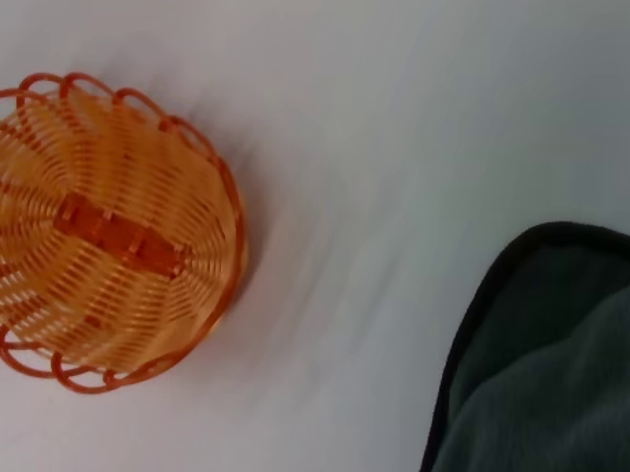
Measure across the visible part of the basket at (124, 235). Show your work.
Physical span ≈ 12.9 cm
Opposite edges: (123, 89), (123, 384)
Span in the image = 384 - 89 = 295 px
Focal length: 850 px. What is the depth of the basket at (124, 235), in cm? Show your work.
Depth = focal length * physical span / span in the image = 850 * 12.9 / 295 = 37.2 cm
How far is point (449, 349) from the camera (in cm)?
35.7
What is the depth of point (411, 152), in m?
0.362
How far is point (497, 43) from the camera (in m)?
0.359
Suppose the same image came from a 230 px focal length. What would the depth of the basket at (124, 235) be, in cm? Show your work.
Depth = focal length * physical span / span in the image = 230 * 12.9 / 295 = 10.1 cm
